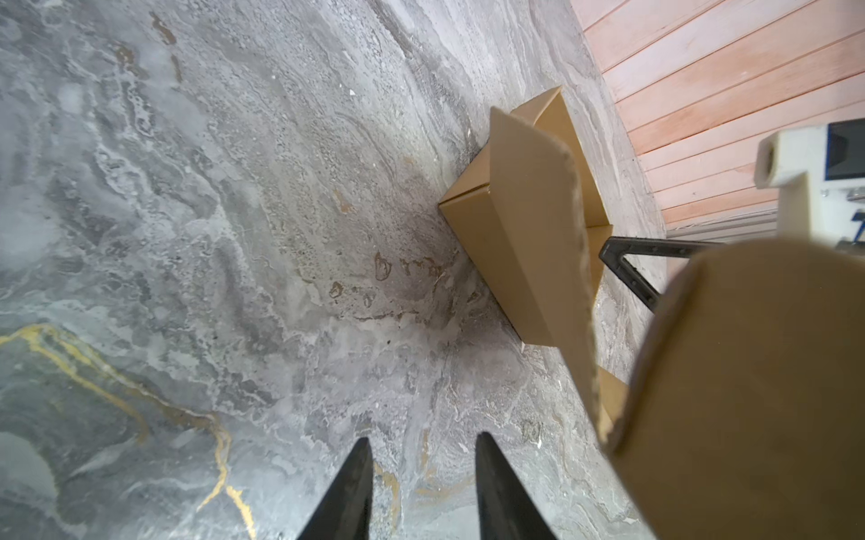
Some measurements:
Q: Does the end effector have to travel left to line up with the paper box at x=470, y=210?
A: No.
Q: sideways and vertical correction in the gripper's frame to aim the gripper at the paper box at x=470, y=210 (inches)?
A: Go 1.4 in right and 1.3 in up.
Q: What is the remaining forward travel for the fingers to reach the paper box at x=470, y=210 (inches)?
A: Around 5.7 in forward.
